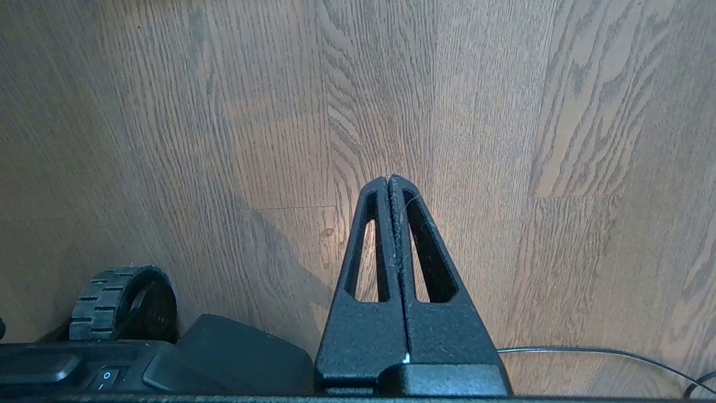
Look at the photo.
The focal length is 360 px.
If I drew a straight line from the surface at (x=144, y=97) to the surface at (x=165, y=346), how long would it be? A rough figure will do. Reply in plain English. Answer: Somewhere around 28 centimetres.
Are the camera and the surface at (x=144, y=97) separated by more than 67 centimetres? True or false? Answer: False
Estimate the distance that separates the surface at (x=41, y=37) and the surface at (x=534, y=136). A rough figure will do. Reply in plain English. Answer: Looks like 57 centimetres.
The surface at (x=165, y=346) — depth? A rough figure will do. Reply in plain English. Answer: Approximately 37 centimetres.
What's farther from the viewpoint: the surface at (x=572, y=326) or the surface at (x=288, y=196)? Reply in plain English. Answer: The more distant is the surface at (x=572, y=326).
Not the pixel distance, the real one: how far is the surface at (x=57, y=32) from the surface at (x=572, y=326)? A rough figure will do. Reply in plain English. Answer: I get 77 centimetres.
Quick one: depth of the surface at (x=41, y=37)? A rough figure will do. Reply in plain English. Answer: Close to 40 centimetres.
